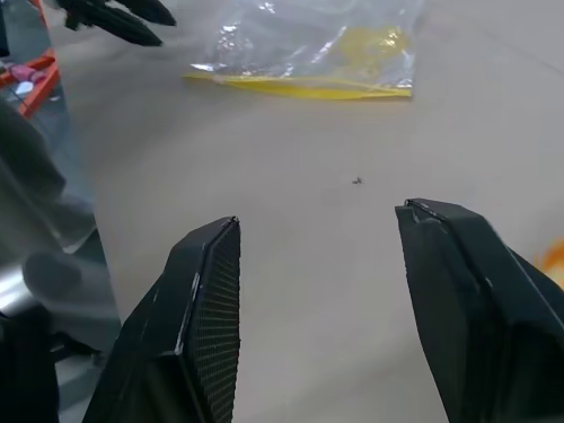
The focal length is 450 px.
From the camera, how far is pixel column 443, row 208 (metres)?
0.084
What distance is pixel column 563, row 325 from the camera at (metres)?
0.063
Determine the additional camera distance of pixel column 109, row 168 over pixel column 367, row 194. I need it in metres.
0.069
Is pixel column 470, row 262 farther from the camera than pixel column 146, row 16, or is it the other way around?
pixel column 146, row 16
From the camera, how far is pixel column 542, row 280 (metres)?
0.066
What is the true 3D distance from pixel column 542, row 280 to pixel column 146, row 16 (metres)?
0.501
